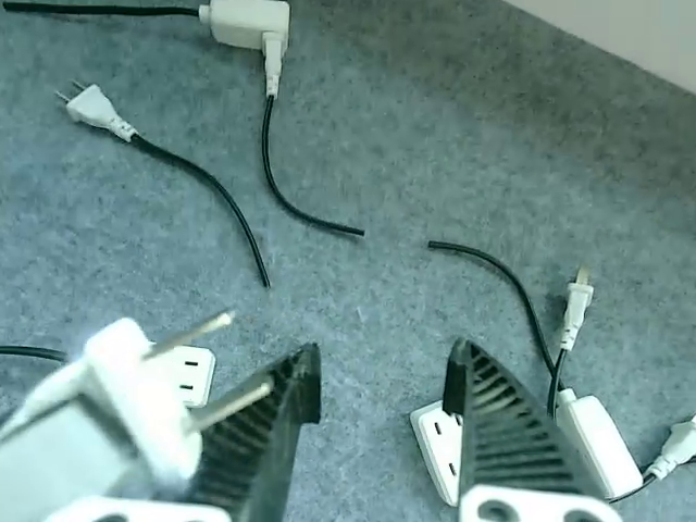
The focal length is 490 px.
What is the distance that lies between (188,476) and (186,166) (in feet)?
0.861

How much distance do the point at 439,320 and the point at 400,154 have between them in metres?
0.116

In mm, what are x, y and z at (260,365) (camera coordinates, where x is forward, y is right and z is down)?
(279, -58, 59)

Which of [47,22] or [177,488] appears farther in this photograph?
[47,22]

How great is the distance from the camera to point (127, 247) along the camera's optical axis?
0.293m

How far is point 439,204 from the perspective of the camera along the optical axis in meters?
0.324

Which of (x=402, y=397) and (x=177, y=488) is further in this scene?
(x=402, y=397)

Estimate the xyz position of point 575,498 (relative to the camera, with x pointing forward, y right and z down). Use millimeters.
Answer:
(81, 35, 39)

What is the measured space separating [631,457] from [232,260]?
9.73 inches

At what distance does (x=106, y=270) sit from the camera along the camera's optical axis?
0.288m

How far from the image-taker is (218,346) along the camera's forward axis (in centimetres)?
28.0

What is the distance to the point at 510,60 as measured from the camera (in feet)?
1.201

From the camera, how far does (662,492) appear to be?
0.281m

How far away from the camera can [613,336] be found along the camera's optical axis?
30.7 cm

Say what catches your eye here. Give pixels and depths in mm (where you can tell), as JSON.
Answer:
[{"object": "white two-prong plug", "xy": [123, 370]}, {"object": "socket", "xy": [434, 435], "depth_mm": 258}, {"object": "loose plug", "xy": [94, 106], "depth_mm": 314}]

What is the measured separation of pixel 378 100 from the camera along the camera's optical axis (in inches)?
13.61

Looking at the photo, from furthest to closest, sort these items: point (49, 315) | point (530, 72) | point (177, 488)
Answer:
1. point (530, 72)
2. point (49, 315)
3. point (177, 488)

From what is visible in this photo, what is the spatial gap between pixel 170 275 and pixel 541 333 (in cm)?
22.5
